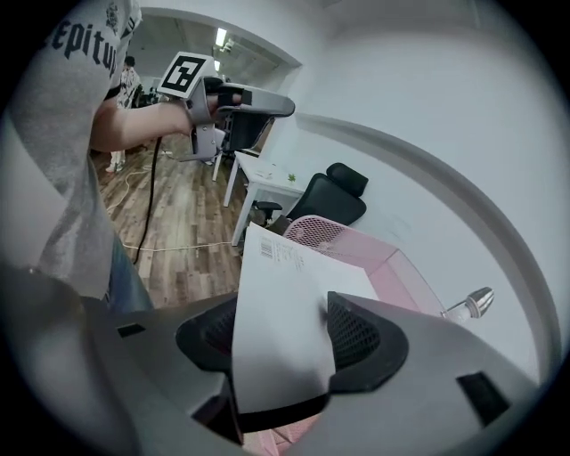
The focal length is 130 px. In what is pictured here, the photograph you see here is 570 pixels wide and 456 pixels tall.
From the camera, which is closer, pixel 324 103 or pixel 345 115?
pixel 345 115

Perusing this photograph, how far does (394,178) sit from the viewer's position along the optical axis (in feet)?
2.51

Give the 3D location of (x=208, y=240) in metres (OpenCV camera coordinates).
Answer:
(-0.805, 0.153, 1.283)

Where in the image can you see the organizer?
[392,268]

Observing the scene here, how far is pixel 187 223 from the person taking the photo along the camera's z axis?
130.9 cm

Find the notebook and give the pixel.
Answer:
(280, 303)

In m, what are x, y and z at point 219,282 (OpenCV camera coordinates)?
(-0.567, 0.481, 1.027)

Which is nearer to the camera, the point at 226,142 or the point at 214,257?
the point at 226,142

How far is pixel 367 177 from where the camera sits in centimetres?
92.1

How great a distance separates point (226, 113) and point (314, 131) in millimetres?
1566

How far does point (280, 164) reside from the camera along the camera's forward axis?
1846mm

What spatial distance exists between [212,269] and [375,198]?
145.8 centimetres

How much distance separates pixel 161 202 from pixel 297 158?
1.81 metres

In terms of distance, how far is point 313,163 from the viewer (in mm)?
1357

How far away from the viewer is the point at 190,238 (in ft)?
3.93

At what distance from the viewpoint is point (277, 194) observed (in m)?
1.77

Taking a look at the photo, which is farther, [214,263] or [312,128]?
[312,128]

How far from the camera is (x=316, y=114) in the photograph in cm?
116.7

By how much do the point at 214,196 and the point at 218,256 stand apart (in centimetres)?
107.7
